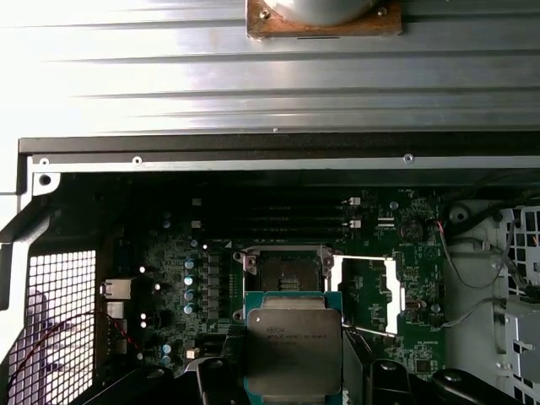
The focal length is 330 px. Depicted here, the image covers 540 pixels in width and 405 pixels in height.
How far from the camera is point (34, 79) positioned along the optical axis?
1.147ft

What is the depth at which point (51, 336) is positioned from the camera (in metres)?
0.226

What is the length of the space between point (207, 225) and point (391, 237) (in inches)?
6.78

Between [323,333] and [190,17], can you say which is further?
[190,17]

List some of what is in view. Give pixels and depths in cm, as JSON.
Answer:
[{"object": "cpu cover", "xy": [369, 291], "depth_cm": 30.7}]

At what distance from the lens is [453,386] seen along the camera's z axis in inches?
3.79

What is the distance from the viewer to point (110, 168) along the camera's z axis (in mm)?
171

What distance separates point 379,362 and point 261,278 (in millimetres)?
206

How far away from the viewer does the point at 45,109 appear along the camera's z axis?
0.346 metres

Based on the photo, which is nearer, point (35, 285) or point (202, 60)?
point (35, 285)

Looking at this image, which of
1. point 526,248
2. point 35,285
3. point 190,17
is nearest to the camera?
point 35,285

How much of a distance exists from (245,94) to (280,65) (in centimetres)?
4.7

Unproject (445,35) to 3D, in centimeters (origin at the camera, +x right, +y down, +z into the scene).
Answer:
(18.1, -17.7, 33.9)

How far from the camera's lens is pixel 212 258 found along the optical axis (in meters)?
0.309

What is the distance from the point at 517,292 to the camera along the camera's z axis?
296mm

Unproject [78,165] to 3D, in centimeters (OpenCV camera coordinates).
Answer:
(-9.9, -2.1, 17.2)

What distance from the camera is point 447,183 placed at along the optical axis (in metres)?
0.302

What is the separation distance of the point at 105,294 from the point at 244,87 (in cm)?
23.6
